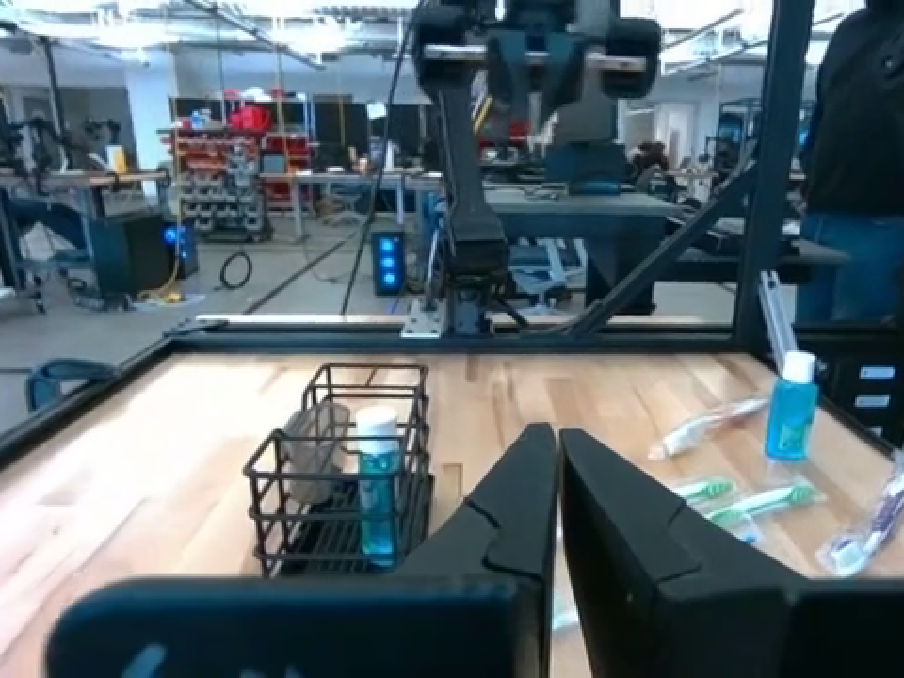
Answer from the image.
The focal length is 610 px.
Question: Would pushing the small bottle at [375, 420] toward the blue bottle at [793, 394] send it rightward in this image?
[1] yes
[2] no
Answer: 1

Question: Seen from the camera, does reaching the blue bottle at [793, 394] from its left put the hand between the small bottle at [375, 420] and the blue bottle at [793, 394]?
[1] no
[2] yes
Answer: 2

